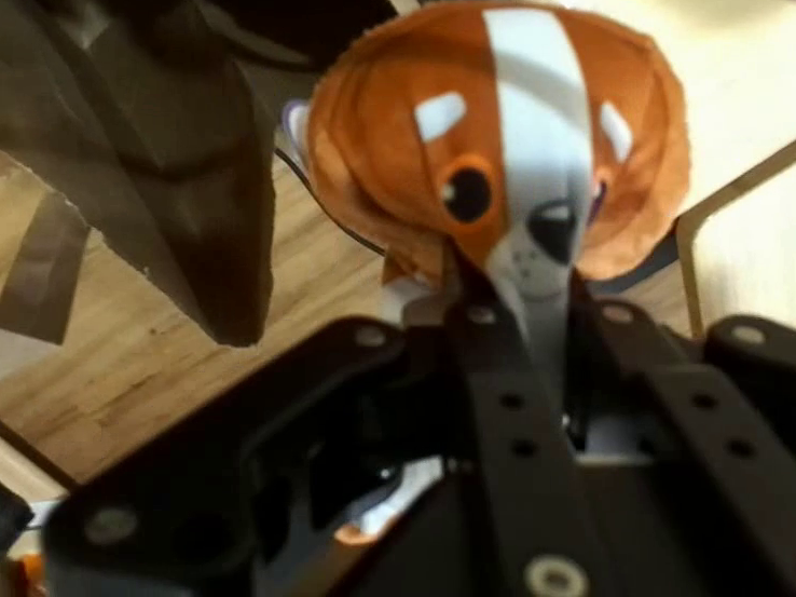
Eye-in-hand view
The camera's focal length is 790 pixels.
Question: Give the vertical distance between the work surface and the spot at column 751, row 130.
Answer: 0.0 inches

